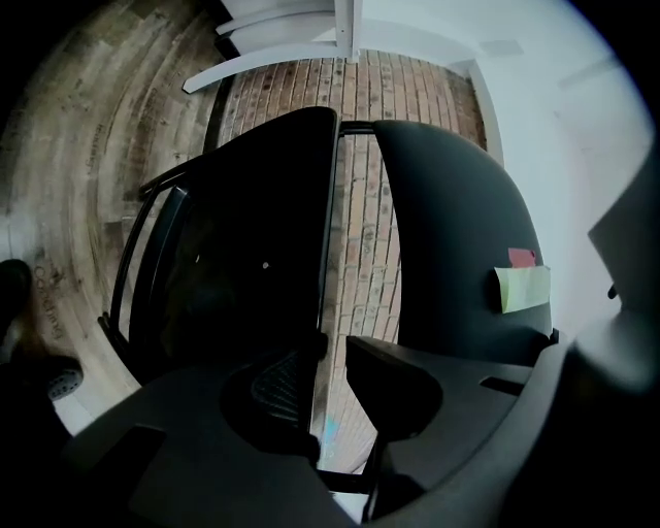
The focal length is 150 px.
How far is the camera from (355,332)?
0.708m

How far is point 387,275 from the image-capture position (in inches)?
25.14

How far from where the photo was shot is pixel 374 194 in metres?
0.571

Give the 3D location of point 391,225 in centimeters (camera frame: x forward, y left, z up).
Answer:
(59.3, -25.3, 14.6)

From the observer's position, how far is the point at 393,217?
58.5 centimetres

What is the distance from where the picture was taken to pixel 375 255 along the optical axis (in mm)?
622

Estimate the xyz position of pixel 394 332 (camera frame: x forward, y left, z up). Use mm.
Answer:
(699, -327, -353)

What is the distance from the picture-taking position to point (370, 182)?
0.561m

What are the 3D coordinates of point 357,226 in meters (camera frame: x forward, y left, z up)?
(0.601, -0.114, 0.139)

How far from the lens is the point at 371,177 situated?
55.8 cm

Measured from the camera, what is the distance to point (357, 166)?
551 millimetres

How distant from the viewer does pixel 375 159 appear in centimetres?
54.0

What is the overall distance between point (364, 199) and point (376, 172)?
121 mm

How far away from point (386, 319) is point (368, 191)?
57.2cm

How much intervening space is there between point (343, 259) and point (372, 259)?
0.392 feet
